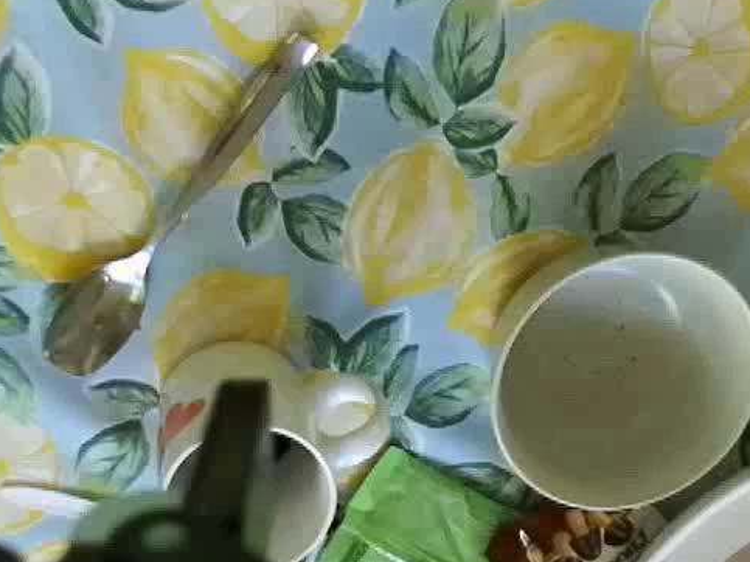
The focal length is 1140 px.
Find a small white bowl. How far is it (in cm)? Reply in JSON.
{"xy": [631, 364], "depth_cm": 64.1}
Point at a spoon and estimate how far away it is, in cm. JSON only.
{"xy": [98, 312], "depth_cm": 56.4}
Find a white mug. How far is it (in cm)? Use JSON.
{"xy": [326, 410], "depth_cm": 58.1}
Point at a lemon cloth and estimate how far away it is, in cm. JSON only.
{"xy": [617, 79], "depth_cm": 58.9}
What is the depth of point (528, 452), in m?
0.604
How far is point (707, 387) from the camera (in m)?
0.608
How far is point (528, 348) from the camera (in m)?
0.627
